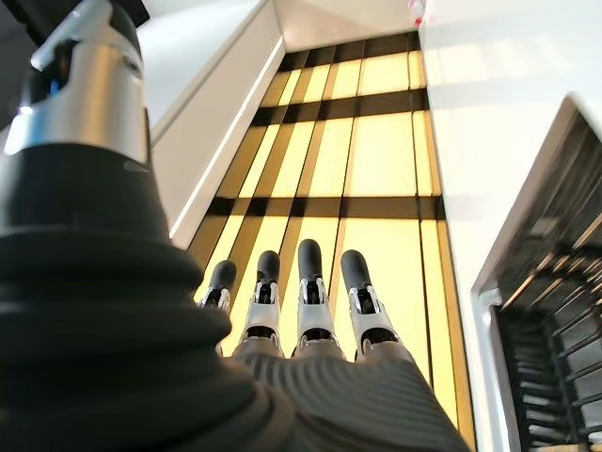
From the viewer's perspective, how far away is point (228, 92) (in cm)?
117.4

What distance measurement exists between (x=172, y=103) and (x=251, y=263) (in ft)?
1.75

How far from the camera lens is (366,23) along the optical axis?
1581mm

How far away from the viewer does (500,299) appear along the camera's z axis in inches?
19.67

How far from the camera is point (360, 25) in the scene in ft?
5.25

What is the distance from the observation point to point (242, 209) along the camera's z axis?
40.79 inches

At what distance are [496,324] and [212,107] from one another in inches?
39.07

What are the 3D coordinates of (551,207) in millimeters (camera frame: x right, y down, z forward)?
(312, -3, 346)

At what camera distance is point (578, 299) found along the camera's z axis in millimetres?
399

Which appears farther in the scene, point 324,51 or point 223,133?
point 324,51

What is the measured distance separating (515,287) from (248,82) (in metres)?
1.23

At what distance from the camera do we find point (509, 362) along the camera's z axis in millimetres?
449

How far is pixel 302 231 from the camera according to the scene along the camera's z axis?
0.93 metres

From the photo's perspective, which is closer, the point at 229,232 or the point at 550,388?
the point at 550,388

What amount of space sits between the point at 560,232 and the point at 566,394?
21.3 cm

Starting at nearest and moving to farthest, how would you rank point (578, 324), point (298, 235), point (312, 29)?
1. point (578, 324)
2. point (298, 235)
3. point (312, 29)

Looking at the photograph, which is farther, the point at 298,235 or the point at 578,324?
the point at 298,235

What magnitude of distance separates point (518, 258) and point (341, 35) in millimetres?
1611

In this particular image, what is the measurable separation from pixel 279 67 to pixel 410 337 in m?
1.56

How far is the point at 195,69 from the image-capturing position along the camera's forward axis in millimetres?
1026

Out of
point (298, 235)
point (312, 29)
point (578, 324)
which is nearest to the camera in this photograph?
point (578, 324)

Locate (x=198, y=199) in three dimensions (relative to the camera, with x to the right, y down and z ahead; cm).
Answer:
(-27.0, -3.6, 97.7)

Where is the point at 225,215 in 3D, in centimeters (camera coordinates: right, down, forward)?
(-19.1, 1.8, 102.9)
